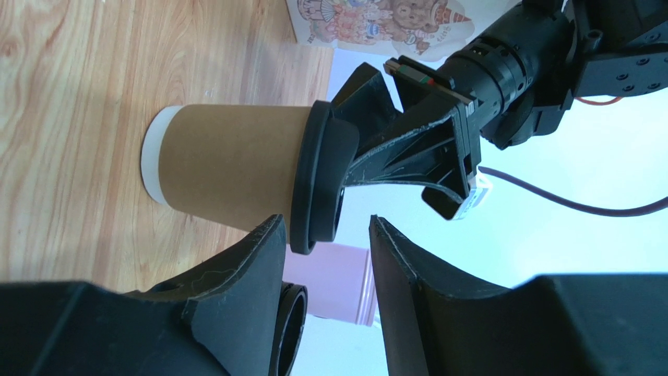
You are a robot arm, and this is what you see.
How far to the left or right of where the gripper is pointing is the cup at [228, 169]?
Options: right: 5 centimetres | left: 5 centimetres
left: 5 centimetres
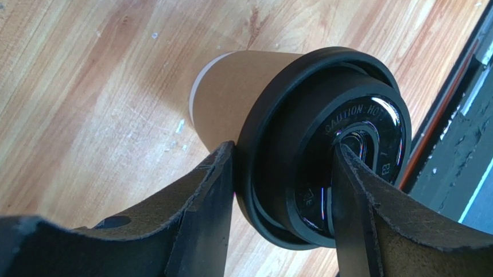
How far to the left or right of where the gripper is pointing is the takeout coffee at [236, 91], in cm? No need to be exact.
left: 2 centimetres
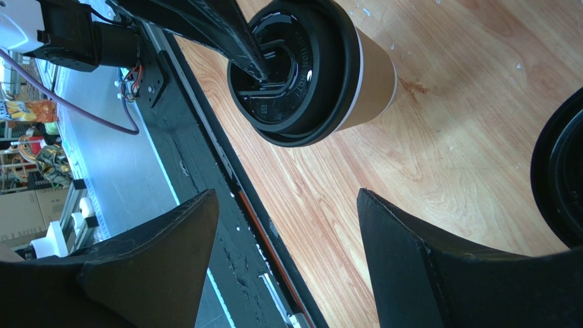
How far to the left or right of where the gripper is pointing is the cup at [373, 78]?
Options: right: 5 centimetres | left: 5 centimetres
right: 5 centimetres
